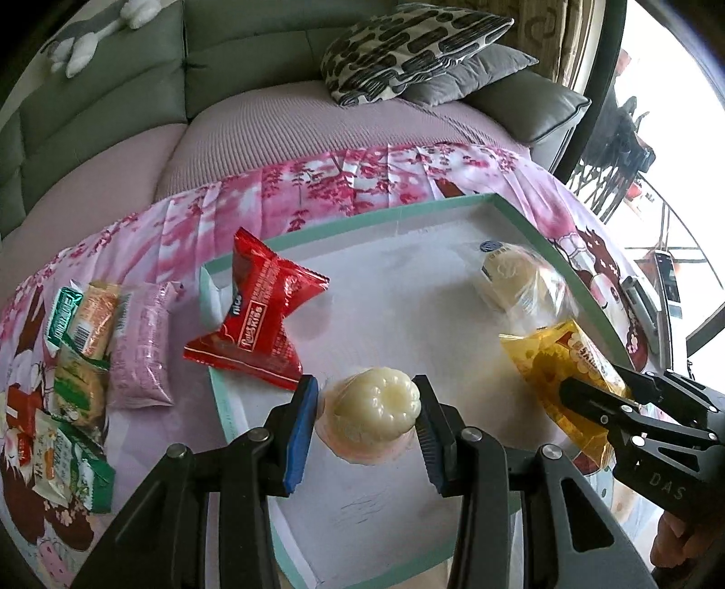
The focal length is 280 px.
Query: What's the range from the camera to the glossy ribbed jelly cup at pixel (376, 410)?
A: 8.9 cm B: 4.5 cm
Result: A
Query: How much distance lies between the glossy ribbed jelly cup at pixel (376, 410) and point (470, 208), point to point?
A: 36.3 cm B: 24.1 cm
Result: B
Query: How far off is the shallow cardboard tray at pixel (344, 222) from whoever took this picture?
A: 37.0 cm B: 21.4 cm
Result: B
